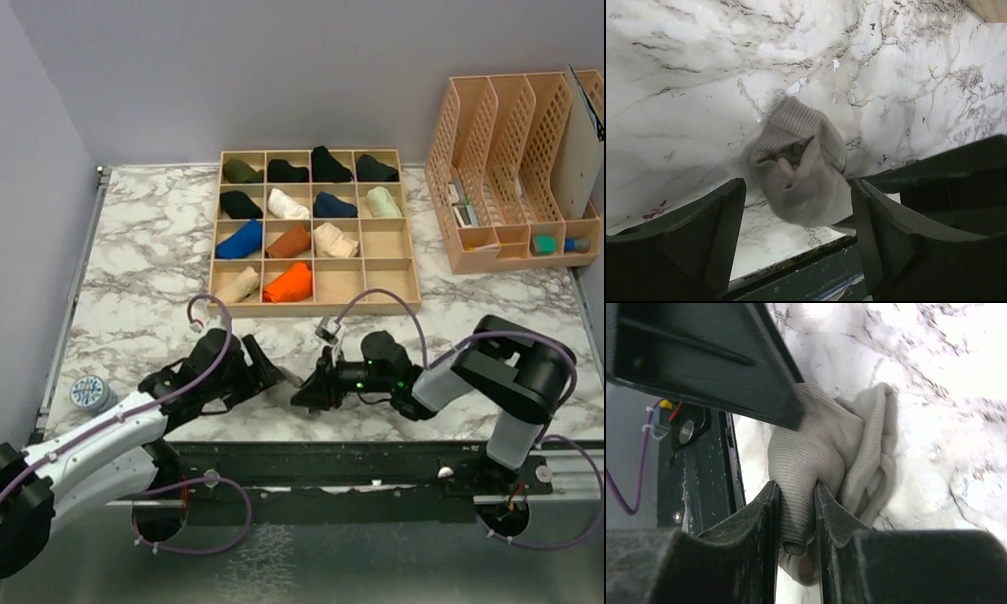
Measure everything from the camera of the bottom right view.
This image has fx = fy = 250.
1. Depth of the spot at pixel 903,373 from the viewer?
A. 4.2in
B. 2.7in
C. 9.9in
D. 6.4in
D. 6.4in
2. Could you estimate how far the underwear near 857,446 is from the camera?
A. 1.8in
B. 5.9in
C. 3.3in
B. 5.9in
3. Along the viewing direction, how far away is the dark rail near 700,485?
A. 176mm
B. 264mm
B. 264mm
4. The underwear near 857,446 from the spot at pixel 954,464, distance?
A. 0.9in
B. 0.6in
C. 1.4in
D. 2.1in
D. 2.1in
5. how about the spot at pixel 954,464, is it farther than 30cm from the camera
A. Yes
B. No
B. No
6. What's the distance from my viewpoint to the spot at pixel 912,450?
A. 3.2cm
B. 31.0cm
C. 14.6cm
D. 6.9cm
C. 14.6cm
